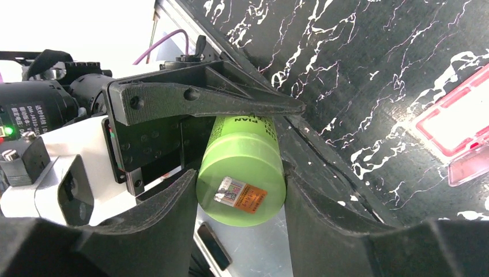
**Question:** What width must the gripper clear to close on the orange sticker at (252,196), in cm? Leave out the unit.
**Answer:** 1.2

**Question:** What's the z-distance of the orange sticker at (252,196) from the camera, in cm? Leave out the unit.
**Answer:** 13.4

